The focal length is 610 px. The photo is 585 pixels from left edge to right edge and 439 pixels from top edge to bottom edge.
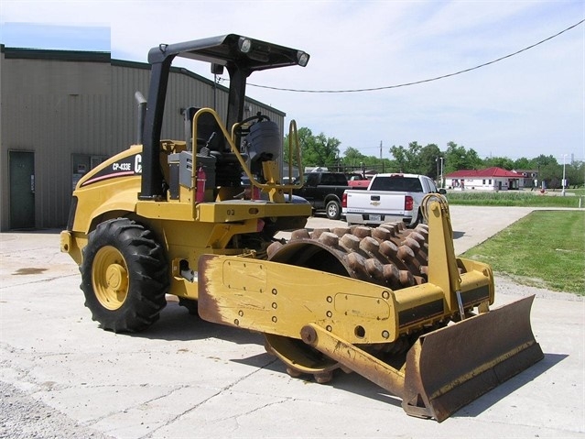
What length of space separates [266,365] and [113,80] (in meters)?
15.5

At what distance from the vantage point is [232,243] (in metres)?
6.44

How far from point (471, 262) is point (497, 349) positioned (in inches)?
36.5

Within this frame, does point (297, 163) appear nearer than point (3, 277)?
Yes

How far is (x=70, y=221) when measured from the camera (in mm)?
7613

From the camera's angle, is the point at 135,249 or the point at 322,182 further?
the point at 322,182

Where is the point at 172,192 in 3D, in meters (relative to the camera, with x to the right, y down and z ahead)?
(-1.22, -0.28, 6.21)

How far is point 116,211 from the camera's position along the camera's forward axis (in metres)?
6.90

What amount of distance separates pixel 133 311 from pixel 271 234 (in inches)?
67.3

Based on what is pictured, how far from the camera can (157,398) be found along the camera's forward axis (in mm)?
4695

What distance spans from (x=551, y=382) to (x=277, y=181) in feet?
10.8

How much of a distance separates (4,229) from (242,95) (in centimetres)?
1181

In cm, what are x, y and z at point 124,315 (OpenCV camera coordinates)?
(-174, 100, 634)

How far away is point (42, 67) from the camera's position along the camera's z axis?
17359 mm

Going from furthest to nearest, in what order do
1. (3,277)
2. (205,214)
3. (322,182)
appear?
(322,182)
(3,277)
(205,214)

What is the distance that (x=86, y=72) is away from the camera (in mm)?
18438

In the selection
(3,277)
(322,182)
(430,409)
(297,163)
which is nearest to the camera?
(430,409)

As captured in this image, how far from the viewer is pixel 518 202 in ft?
165

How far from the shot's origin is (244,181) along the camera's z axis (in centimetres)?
685

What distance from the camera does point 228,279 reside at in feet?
17.1

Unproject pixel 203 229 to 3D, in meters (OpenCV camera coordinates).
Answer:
(-0.90, 0.10, 6.15)

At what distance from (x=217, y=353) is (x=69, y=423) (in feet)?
6.25

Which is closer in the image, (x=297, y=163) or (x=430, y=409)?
(x=430, y=409)
